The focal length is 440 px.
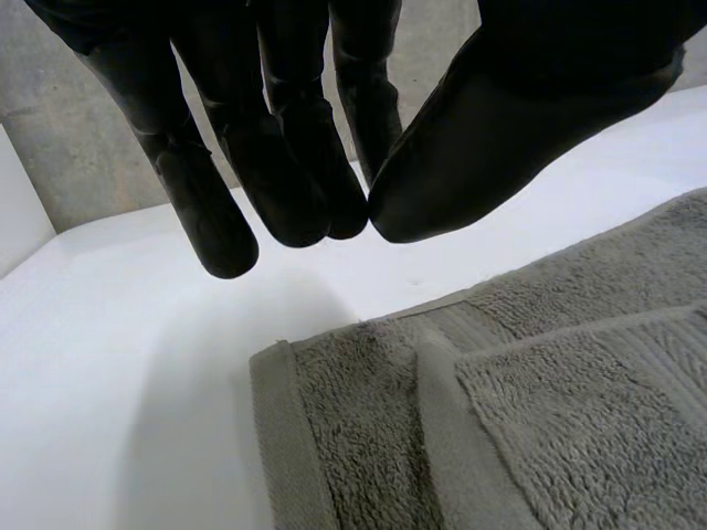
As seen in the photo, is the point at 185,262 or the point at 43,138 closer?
the point at 185,262

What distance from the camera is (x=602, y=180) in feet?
1.29

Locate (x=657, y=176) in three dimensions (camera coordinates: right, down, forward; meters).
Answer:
(0.272, -0.083, 0.386)

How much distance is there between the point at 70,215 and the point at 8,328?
0.25 meters

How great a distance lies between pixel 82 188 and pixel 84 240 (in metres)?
0.09

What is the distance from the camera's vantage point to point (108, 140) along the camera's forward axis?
517mm

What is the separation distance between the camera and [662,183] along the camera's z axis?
369 millimetres

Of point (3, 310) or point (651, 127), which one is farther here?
point (651, 127)

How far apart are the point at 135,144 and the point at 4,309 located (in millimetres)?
252

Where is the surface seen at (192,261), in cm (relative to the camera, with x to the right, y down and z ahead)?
(-14.6, -0.7, 39.0)

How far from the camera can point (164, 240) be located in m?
0.45

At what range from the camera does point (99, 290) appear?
0.37m

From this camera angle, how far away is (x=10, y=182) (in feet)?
1.53

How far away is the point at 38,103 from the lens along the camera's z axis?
487mm

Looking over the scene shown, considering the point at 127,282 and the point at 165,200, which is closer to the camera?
the point at 127,282

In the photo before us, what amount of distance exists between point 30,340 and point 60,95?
1.062 feet

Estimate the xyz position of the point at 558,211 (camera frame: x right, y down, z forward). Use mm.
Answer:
(166, -47, 351)

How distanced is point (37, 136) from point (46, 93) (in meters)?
0.05

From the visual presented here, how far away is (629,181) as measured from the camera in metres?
0.38

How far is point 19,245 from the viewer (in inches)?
17.78

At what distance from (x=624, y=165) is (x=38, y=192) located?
657 mm
